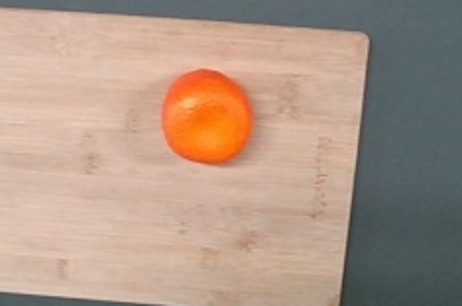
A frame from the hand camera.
Q1. When carrying the wooden cutting board at column 73, row 204 past obstacles, does the arm need more clearance than with the orange at column 205, row 112?
A1. yes

Q2. Which of the orange at column 205, row 112 or the wooden cutting board at column 73, row 204 would a compact lightbox more easily hold for photographing?
A2. the orange

